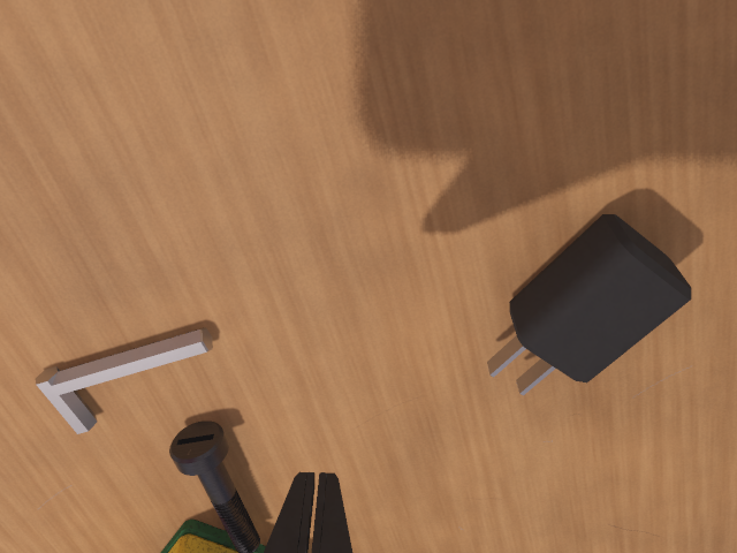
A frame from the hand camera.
Please report the distance between the lens and the plug at x=592, y=304. Answer in cm. A rough figure will do. Just the number.
18

Please report the distance between the lens and the point at x=389, y=69. Answer in cm. A rough figure will do. Just the number.
17

Please report the distance between the lens and the hex key at x=112, y=369. Answer in cm. A rough figure will do. Just the number.
21

Please report the distance between the lens and the point at x=259, y=157. Answer in cm. A rough figure will do. Just the number.
18

Please report the distance between the lens and the point at x=410, y=265. Answer in cm. A rough figure will do. Just the number.
20

Please report the distance between the lens and the bolt at x=205, y=461. Answer in cm. A rough figure will do. Just the number.
22

Does the point at x=220, y=69 lie farther from the camera than the point at x=515, y=342? (yes/no)
No.

Is the point at x=438, y=483 nearer to the point the photo was taken from than the point at x=521, y=35? (yes/no)
No.

